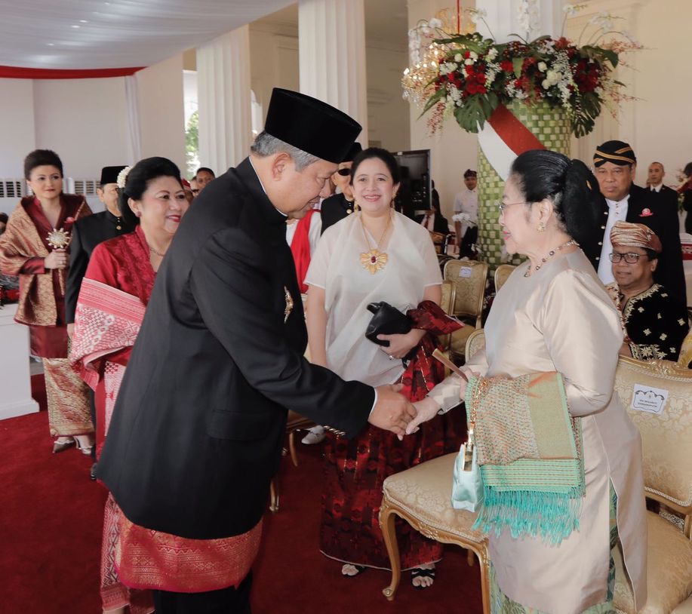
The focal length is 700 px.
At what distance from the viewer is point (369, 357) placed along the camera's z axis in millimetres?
2789

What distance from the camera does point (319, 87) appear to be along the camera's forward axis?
6.24 meters

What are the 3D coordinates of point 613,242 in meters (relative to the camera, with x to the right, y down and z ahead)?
(1.17, -0.28, 3.05)

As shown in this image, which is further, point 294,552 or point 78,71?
point 78,71

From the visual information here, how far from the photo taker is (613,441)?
5.48 feet

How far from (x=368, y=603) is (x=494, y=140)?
2.96 meters

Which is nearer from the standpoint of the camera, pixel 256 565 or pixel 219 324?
pixel 219 324

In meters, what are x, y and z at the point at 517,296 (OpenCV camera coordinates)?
(0.42, -0.03, 1.71)

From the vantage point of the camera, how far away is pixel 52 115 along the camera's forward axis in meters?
9.98

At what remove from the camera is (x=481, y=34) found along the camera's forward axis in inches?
168

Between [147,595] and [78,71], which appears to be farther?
[78,71]

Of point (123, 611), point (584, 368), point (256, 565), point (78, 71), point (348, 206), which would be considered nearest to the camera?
point (584, 368)

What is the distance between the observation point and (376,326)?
2602 millimetres

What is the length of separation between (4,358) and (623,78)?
406 inches

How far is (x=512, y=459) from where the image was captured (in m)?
1.64

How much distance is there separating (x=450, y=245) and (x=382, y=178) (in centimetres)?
616

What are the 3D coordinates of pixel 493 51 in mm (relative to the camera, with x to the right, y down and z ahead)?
(857, -1480, 4035)

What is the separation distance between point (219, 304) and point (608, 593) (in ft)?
3.85

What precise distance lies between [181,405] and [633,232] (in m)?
2.16

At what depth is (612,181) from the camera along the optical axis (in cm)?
382

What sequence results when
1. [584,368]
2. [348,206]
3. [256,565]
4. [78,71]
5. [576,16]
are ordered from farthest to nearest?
[576,16] > [78,71] > [348,206] > [256,565] > [584,368]

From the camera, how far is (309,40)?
6.26 meters

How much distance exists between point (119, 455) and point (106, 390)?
83 cm
